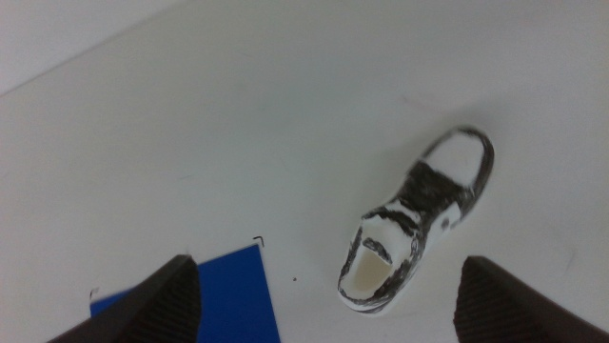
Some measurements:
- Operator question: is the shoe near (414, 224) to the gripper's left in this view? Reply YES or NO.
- NO
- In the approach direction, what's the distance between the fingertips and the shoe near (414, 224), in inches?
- About 6.4 in
